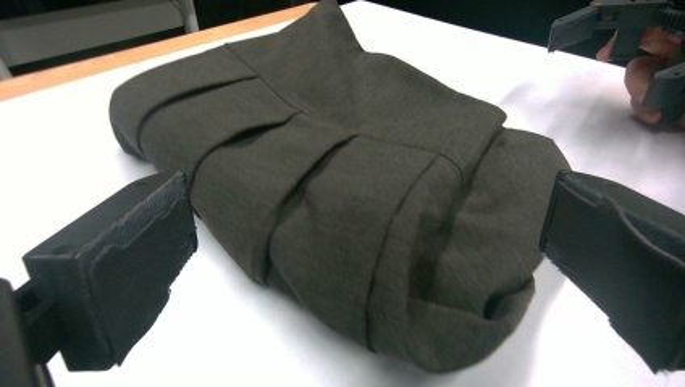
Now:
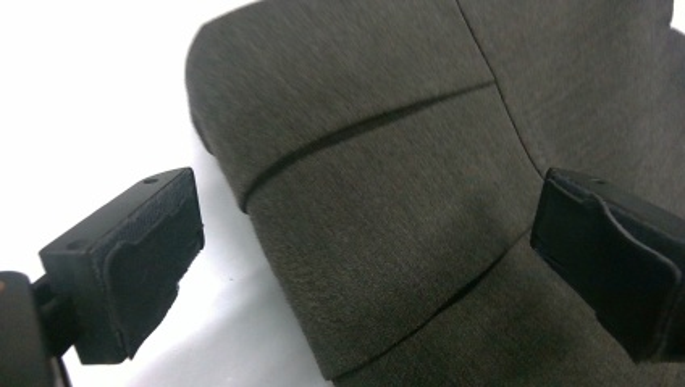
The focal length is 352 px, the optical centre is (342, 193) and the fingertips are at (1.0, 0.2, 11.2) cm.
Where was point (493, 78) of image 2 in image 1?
[257, 75]
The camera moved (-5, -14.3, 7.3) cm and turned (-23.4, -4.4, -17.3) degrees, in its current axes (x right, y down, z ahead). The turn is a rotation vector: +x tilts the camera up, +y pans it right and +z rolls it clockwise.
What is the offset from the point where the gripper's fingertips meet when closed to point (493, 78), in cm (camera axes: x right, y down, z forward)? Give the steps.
Same point in image 1: (257, 75)
Lens distortion: small
Corrected for the turn = (257, 75) rotated by (23.4, 4.4, 17.3) degrees = (340, -142)
Disparity in y = -142 - 78 = -220 px
Pixels from centre = -142 - 193 = -335 px
Depth = (focal length * move down - pixels from centre * move ahead) / disparity = (352 * (-14.3) - (-335) * 7.3) / (-220) = (-5033.6 - (-2445.5)) / (-220) = -2588.1 / (-220) = 11.8 cm
Right of the camera = (x - centre x) * depth / focal length = (493 - 342) * 11.8 / 352 = 5.1 cm
Down from the camera = (y - centre y) * depth / focal length = (78 - 193) * 11.8 / 352 = -3.9 cm
Offset = (right, down, depth) - fingertips = (5.1, -3.9, 11.8) - (1.0, 0.2, 11.2) = (4.1, -4.1, 0.6) cm
Between the fingers? no
